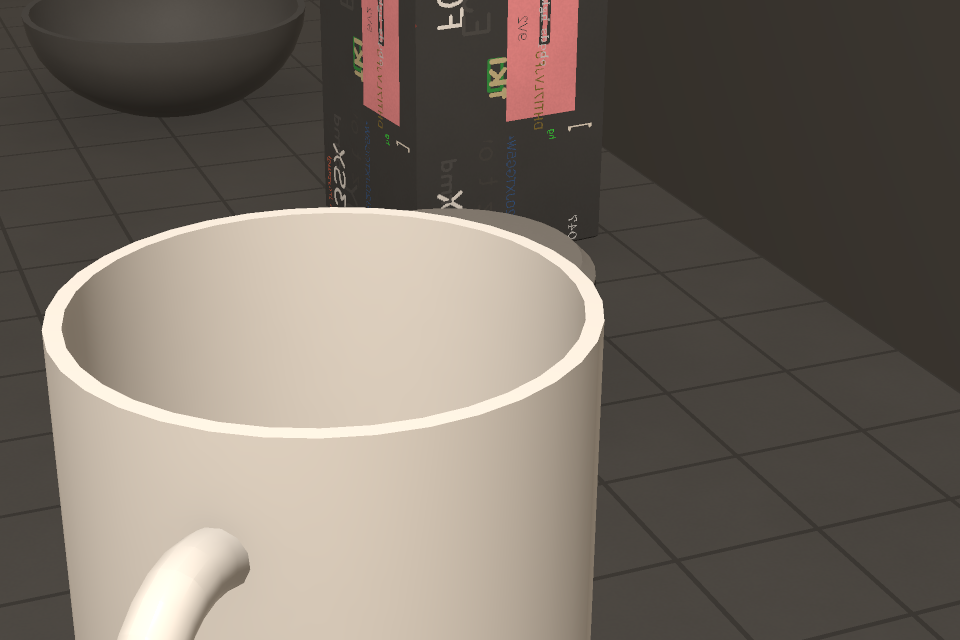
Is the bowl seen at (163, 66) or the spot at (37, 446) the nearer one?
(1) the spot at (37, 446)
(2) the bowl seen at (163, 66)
1
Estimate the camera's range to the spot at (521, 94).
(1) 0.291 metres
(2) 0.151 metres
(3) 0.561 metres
3
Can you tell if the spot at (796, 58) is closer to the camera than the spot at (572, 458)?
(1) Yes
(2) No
2
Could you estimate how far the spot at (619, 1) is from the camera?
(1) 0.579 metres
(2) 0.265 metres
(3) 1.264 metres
3
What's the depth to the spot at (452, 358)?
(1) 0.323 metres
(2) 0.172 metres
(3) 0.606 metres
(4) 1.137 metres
1
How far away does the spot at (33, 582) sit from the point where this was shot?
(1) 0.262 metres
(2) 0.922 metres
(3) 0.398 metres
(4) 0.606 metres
3
